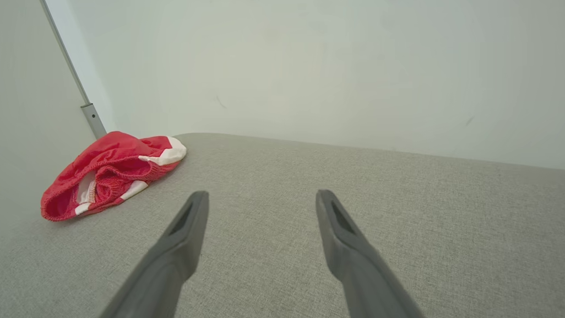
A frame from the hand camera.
Query: What is the maximum extent of the garment? (Unit: centimeters) Round it.
Result: 23 cm.
